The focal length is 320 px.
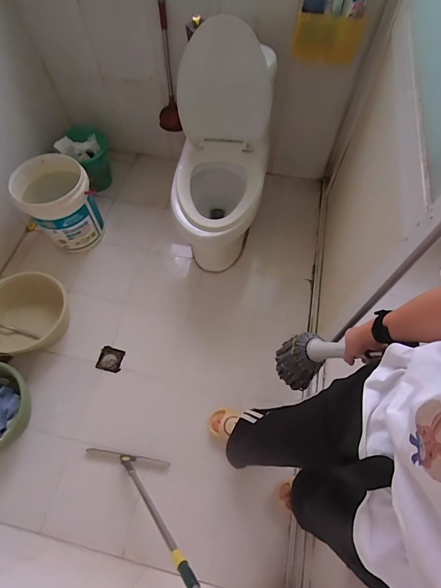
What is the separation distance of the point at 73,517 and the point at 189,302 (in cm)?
102.2

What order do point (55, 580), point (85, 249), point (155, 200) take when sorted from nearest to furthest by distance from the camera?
point (55, 580)
point (85, 249)
point (155, 200)

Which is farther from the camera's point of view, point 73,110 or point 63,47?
point 73,110

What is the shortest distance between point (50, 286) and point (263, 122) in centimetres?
113.7

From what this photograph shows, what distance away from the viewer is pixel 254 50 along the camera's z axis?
3.123ft

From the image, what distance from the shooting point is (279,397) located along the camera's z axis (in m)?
1.31

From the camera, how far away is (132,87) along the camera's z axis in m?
1.56

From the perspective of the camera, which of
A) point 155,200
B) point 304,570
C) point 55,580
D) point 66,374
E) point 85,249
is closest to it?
point 55,580

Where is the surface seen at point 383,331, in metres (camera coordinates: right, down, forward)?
(0.272, 0.063, 0.528)

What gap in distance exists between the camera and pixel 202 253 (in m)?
1.58

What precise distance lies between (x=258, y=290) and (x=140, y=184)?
2.953 ft

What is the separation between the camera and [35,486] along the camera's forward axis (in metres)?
1.17

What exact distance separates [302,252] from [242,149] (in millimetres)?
562

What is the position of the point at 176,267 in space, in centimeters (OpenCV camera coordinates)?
(-22.9, -13.9, 163.8)

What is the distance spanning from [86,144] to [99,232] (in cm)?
44.6

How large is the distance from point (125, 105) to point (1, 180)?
86.0cm

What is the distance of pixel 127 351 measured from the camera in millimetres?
1397

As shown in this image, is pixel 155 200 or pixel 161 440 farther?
pixel 155 200

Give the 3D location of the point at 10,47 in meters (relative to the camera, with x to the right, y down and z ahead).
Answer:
(-0.971, -1.141, 1.461)

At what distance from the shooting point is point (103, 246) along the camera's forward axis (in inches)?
63.72

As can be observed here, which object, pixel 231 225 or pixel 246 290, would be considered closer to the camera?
pixel 231 225

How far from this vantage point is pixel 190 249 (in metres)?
1.57

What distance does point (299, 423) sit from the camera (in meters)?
0.96
